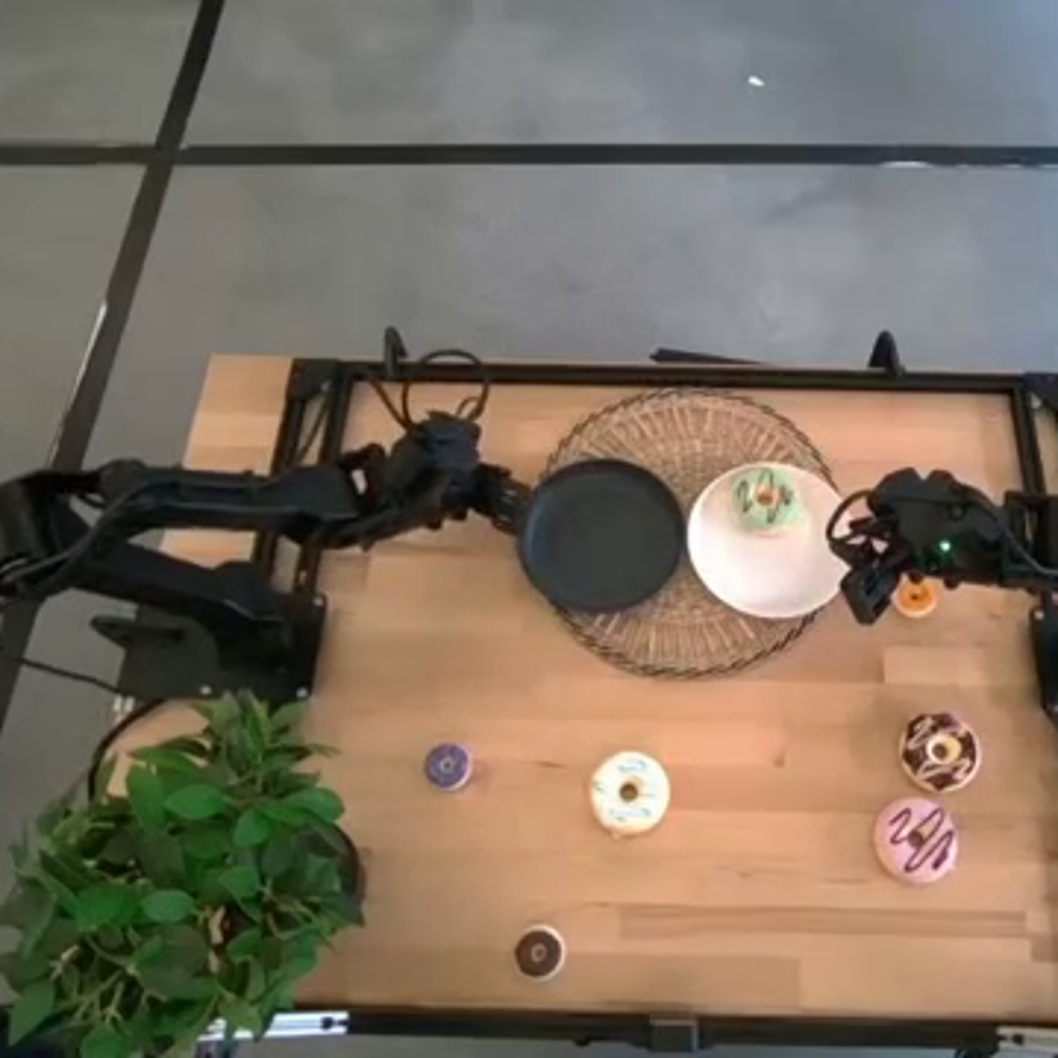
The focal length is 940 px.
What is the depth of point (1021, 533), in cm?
79.8
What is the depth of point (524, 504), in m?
0.970
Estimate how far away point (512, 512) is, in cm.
97.2
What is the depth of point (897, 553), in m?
0.909
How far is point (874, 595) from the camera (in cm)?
88.8
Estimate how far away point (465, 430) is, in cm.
95.8
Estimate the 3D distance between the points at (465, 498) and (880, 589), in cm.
43.5
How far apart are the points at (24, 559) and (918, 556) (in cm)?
74.0
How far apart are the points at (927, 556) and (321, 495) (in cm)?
56.0
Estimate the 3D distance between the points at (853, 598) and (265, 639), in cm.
58.3
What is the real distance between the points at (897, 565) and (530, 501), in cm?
37.8
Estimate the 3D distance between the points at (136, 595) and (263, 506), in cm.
13.9
